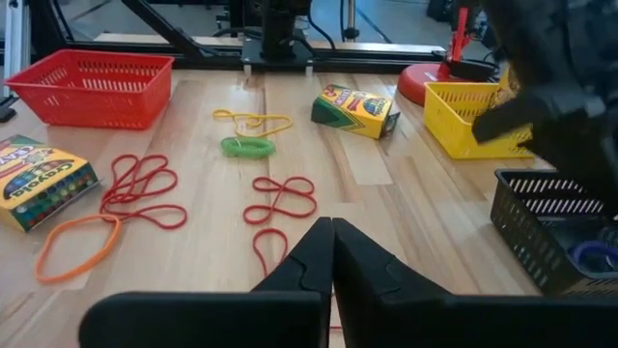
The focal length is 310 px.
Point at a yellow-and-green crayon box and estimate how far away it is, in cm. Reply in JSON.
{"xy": [357, 111], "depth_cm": 40.9}
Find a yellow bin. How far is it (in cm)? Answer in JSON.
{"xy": [458, 96], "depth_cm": 43.8}
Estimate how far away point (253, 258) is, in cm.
25.7
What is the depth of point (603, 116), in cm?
19.2
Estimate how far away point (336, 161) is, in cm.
36.7
